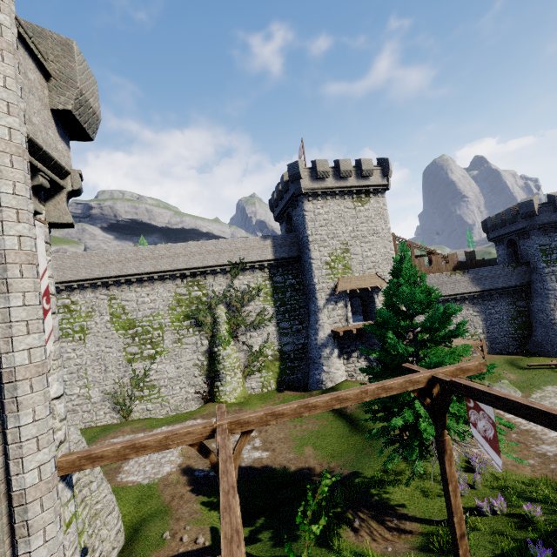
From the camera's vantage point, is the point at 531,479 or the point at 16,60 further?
the point at 531,479

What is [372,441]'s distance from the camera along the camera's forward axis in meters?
17.5

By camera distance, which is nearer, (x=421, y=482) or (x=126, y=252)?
(x=421, y=482)

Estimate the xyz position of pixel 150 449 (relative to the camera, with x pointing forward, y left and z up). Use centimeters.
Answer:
(631, 291, -387)

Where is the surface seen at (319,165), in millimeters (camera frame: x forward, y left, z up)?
(28031, -4161, 11344)

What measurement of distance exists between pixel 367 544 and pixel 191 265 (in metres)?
24.0

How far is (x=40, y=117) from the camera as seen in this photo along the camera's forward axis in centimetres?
605

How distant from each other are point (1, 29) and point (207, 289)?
24261 millimetres

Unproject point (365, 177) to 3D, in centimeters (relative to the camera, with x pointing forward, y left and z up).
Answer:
(2967, -923, 1080)

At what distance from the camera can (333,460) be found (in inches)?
664

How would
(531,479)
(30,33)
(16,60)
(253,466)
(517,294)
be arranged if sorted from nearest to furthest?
(16,60)
(30,33)
(531,479)
(253,466)
(517,294)

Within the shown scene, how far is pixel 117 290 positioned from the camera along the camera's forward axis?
87.5ft

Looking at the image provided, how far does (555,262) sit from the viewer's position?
2980 centimetres

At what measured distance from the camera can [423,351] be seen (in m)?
11.7

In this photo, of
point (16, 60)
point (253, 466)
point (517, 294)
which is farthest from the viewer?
point (517, 294)

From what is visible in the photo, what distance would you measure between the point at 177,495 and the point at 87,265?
20.8 meters

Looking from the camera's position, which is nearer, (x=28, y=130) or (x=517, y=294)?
(x=28, y=130)

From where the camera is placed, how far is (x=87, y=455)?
603 cm

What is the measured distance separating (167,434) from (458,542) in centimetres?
862

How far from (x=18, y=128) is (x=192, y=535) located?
1557 centimetres

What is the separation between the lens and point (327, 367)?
27.1 m

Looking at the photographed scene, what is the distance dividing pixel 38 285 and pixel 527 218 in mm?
41011

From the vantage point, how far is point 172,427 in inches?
893
